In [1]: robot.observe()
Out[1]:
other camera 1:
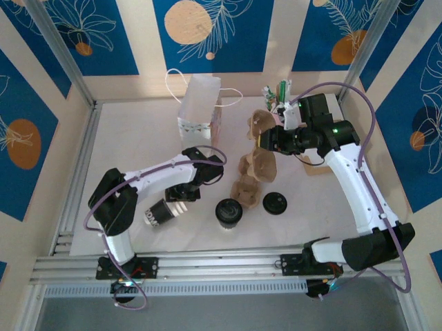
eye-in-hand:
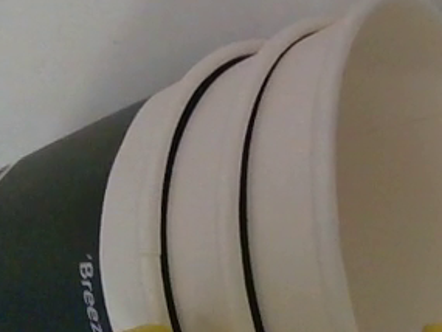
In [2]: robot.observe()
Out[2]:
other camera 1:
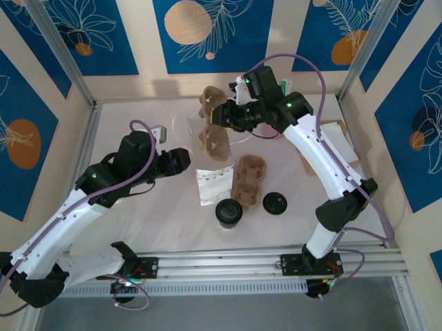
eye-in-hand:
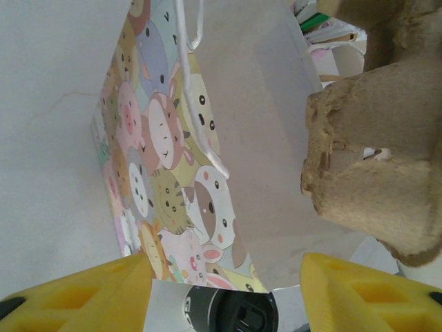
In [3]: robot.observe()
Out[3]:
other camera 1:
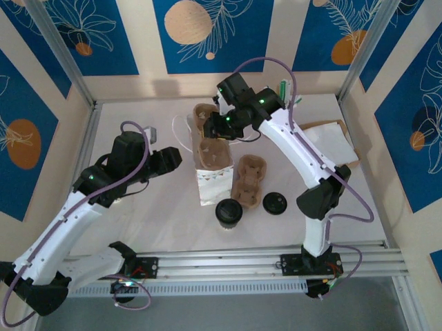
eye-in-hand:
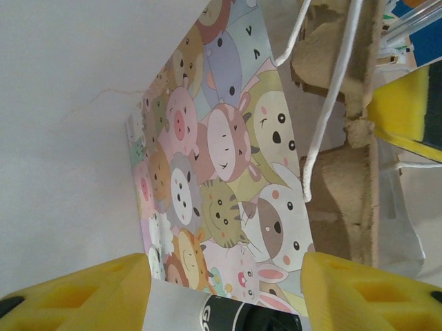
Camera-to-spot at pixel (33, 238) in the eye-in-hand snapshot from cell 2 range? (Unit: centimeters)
Approximately 30.5 cm.
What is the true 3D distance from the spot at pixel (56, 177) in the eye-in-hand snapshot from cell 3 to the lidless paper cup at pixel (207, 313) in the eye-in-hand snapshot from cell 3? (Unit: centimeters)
The distance is about 24.9 cm.
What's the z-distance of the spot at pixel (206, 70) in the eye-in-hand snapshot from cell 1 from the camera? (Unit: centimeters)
Maybe 11.2 cm.
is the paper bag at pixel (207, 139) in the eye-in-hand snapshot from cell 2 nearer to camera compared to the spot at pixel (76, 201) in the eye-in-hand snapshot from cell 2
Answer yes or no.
Yes
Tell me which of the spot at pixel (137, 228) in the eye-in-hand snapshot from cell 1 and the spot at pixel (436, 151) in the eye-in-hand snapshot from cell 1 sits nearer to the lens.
The spot at pixel (137, 228) in the eye-in-hand snapshot from cell 1 sits closer.
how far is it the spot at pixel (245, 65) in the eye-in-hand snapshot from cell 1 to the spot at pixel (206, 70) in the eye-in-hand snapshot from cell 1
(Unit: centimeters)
It's about 1.1 cm.
